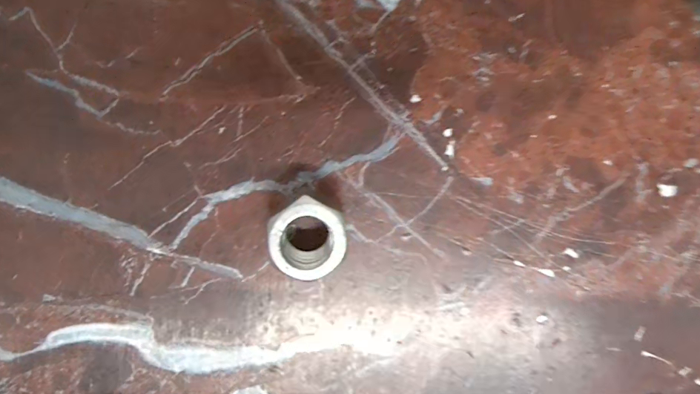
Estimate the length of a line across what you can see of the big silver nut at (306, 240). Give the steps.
Actual span ≈ 2.5 cm
Edge pixels: (275, 264), (341, 214)
Span in pixels = √((341 - 275)² + (264 - 214)²) = 83 px
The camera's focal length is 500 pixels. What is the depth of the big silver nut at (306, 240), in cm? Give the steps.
Distance from the camera = focal length · actual span / span in pixels = 500 · 2.5 / 83 = 15.1 cm
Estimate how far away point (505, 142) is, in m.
0.172
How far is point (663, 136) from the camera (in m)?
0.182
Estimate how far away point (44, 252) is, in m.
0.154
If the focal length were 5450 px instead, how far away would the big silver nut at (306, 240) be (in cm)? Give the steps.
Distance from the camera = focal length · actual span / span in pixels = 5450 · 2.5 / 83 = 164.2 cm
